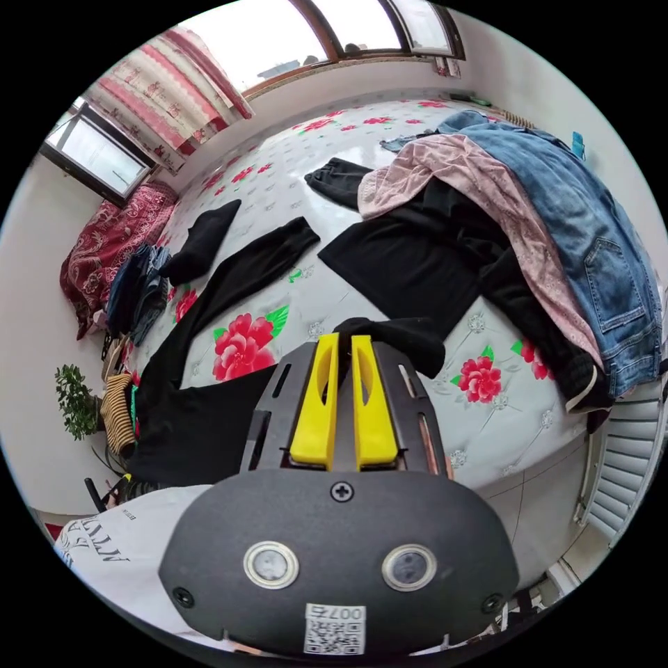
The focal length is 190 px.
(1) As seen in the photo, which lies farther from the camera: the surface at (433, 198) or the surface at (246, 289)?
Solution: the surface at (246, 289)
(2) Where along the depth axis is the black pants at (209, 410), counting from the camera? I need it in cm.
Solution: 39.8cm
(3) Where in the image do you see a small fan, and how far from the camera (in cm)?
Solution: not in this picture
